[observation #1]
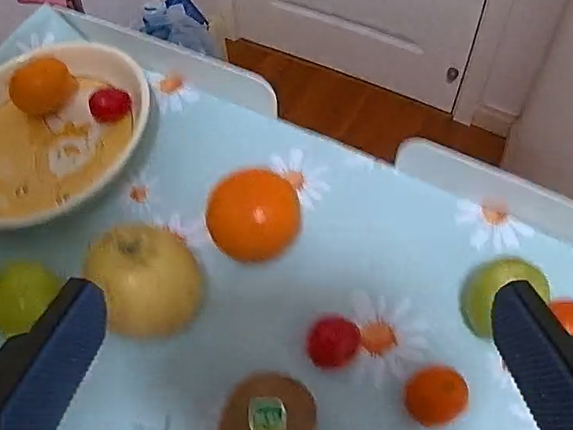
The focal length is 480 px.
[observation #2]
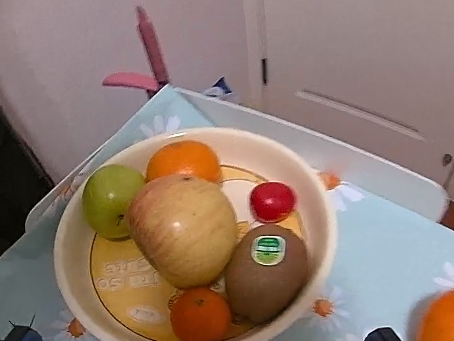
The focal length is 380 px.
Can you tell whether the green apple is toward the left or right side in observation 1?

left

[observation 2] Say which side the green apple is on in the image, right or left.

left

